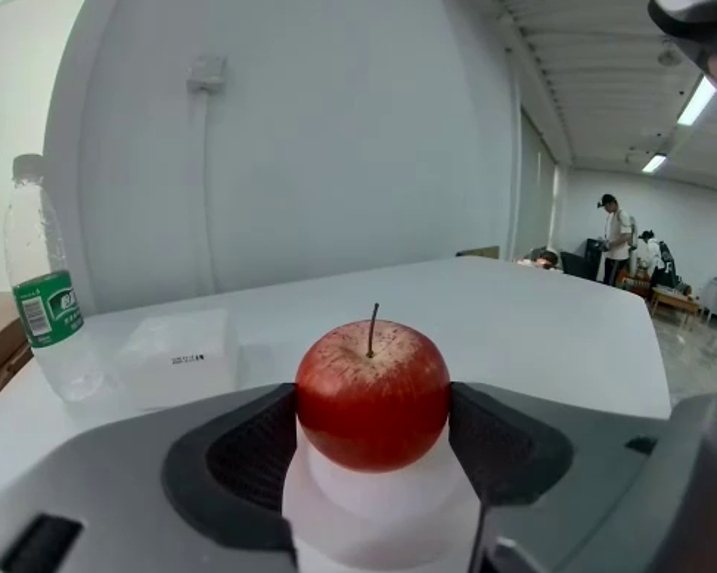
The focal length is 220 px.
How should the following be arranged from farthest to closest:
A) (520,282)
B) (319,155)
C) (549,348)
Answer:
(319,155)
(520,282)
(549,348)

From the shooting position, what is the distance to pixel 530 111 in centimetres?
184.4

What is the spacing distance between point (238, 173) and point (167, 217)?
0.608ft

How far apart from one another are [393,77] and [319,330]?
2.800ft

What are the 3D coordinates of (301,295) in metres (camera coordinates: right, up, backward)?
(-0.112, -0.018, -0.431)

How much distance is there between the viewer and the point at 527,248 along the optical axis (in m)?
2.64

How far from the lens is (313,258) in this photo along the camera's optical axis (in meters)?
0.62

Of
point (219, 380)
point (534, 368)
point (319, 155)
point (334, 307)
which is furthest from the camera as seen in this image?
point (319, 155)

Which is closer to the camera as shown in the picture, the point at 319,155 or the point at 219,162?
the point at 219,162

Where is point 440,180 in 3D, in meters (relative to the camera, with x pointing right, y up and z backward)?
(0.351, 0.461, -0.863)

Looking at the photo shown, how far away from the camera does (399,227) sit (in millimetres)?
785

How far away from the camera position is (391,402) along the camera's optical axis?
0.08 meters

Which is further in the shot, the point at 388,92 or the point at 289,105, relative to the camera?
the point at 388,92

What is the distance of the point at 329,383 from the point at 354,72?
807 millimetres

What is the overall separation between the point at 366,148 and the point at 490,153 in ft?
3.31

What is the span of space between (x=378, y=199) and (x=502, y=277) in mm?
448

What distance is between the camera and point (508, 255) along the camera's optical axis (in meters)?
1.62

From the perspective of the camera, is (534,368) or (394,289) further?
(394,289)

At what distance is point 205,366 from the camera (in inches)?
5.93

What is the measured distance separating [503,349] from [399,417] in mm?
227

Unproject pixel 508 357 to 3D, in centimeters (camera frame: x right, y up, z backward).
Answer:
(17.1, -8.4, -22.0)

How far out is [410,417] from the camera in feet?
0.25

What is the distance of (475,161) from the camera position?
3.326 ft
